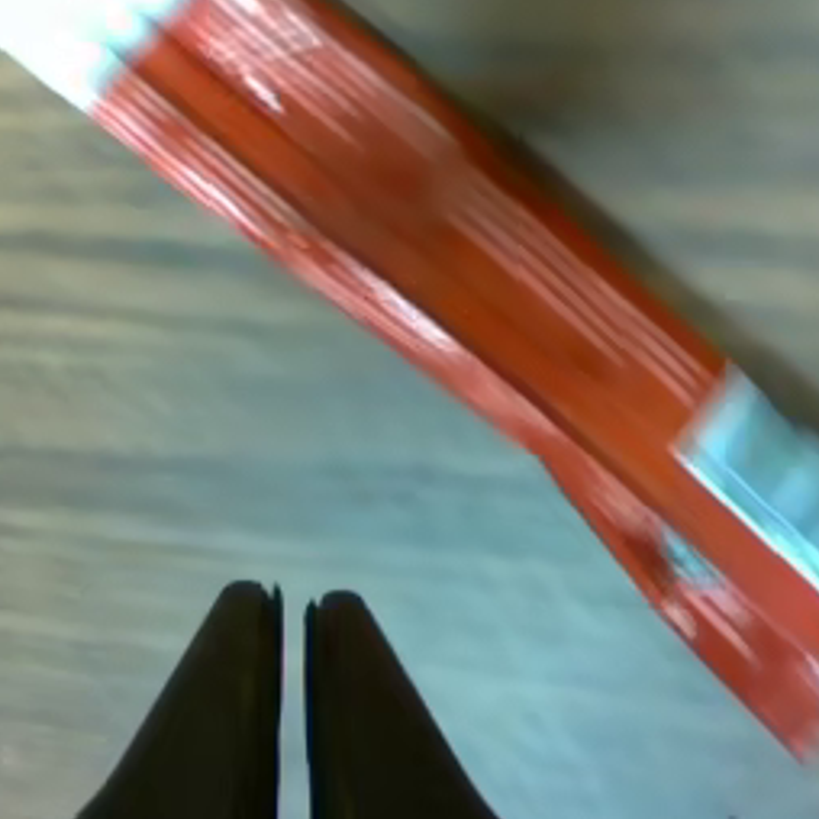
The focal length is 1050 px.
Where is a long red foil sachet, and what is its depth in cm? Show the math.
Pixel: (446, 295)
Opposite edges: (364, 321), (518, 143)
Size in pixels = sqrt((518 - 364)^2 + (321 - 143)^2) = 235 px
Actual size ≈ 3.1 cm
Depth = focal length * actual size / size in pixels = 1050 * 3.1 / 235 = 13.9 cm
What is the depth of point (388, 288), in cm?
13.7
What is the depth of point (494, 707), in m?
0.158
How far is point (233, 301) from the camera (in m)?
0.146
